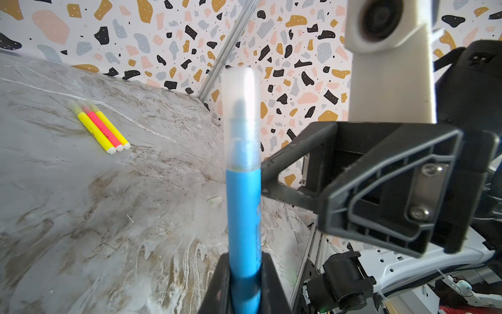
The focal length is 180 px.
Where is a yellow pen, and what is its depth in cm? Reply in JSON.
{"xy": [81, 115], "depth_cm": 34.2}
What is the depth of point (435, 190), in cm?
8.9
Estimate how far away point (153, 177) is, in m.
0.371
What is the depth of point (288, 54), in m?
0.670
